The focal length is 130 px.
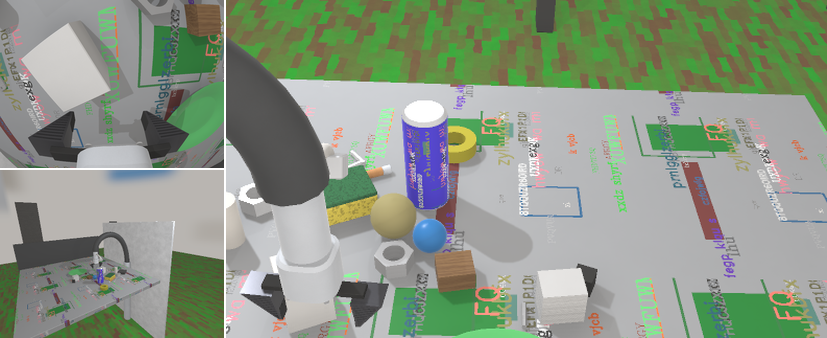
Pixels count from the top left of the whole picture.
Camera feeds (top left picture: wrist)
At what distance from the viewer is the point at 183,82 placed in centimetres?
17.4

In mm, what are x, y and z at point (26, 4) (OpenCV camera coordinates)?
(-95, -90, 105)

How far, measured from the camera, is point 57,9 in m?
0.114

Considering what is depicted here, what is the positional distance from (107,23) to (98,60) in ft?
0.152

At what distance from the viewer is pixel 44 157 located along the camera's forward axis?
0.255m

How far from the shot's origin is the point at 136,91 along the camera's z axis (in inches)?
6.85

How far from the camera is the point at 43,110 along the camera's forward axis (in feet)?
0.585

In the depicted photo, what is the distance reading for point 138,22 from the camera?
0.426 feet

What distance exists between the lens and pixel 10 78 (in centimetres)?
14.7

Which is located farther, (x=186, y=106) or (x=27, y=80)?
(x=186, y=106)

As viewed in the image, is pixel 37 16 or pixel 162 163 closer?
pixel 37 16

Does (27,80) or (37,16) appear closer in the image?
(37,16)

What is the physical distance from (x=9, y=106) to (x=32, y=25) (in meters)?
0.146

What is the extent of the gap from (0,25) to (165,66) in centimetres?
22.3

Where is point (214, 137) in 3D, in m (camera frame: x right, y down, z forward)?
(0.318, 0.163, 0.288)

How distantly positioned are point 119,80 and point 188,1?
5.35 inches

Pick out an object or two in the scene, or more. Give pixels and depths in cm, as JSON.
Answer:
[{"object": "box", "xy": [69, 66], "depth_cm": 9.1}, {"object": "block", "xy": [203, 19], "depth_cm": 10.7}, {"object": "plate", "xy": [203, 113], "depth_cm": 21.0}]

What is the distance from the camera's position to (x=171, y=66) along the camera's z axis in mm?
159
